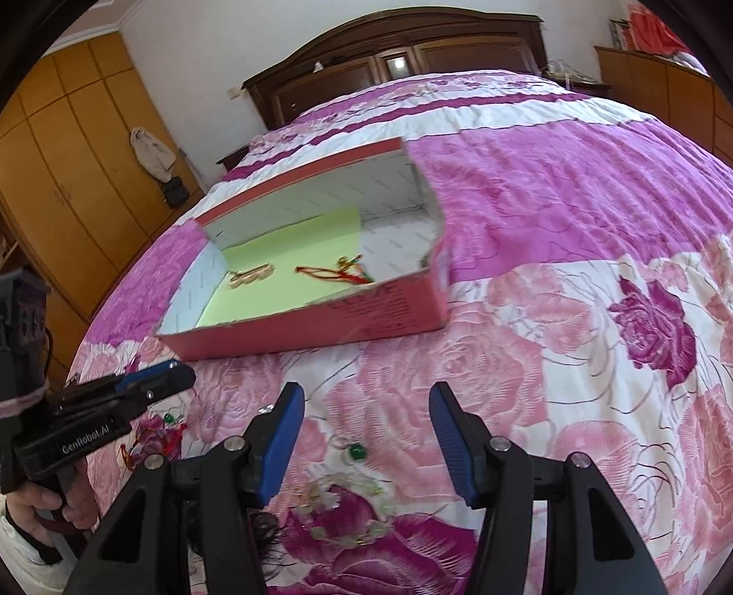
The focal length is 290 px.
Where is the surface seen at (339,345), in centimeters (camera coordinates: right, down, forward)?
(-2.0, 3.5, 20.6)

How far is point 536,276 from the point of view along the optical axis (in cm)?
18.0

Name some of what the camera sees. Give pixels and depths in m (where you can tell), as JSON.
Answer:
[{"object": "pale bead bracelet", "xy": [346, 511]}, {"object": "green bead", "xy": [356, 452], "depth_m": 0.143}, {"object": "quilt", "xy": [577, 200], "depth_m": 0.232}, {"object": "box", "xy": [365, 327], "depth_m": 0.188}]

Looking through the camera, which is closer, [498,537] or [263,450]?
[498,537]

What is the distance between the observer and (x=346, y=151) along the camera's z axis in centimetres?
24.9

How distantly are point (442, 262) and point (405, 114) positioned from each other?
0.752m

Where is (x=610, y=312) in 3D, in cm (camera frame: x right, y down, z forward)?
(16.6, 0.7, 14.5)

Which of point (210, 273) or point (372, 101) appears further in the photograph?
point (372, 101)

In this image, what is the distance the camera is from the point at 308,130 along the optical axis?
116.2cm

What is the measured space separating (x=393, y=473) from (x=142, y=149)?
252.6 centimetres

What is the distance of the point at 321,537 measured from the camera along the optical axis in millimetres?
108

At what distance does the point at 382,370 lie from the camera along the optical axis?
7.05 inches

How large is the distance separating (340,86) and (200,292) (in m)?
1.782

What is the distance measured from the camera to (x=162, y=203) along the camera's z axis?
1.787 m

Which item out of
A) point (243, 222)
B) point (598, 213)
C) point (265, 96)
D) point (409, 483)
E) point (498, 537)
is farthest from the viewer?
point (265, 96)

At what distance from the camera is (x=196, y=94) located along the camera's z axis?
5.106 ft

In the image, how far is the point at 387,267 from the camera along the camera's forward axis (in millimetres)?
244

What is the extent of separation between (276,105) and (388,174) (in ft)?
6.219
